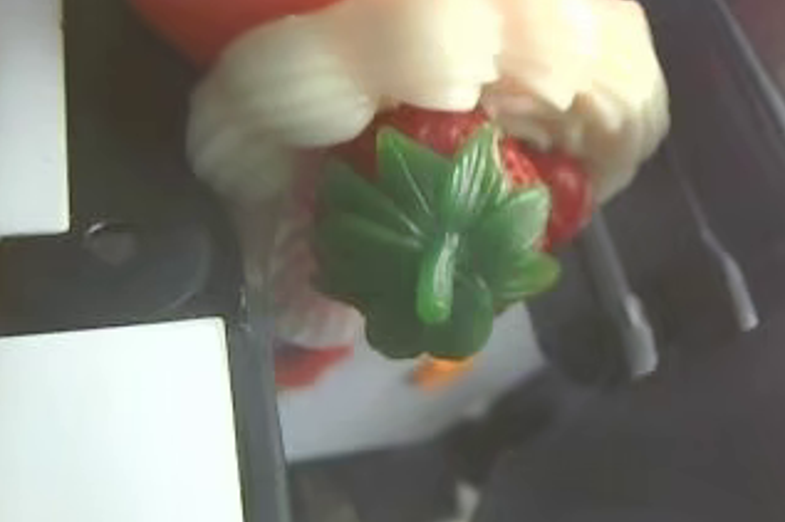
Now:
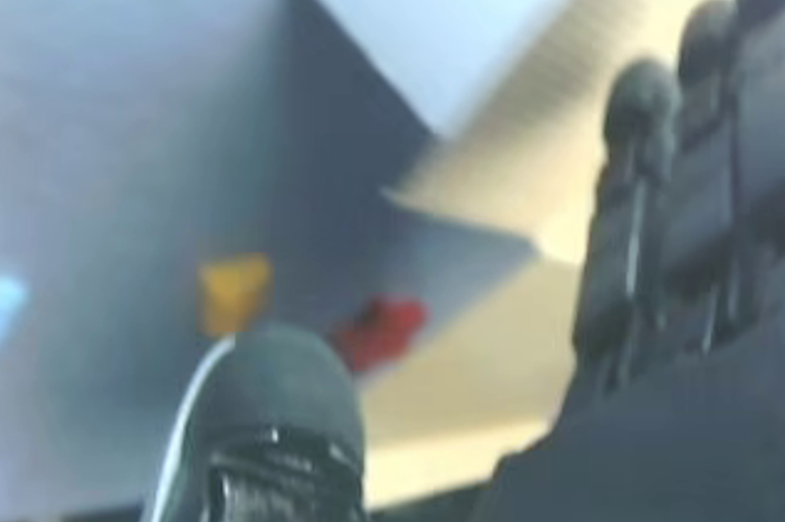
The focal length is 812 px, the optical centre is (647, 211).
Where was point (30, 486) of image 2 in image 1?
out of view
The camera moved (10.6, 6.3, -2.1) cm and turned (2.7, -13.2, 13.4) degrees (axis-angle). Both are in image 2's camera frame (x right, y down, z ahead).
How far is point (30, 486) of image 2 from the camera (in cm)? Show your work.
In image 1: out of view, so can't triangulate
Depth ≈ 42.0 cm
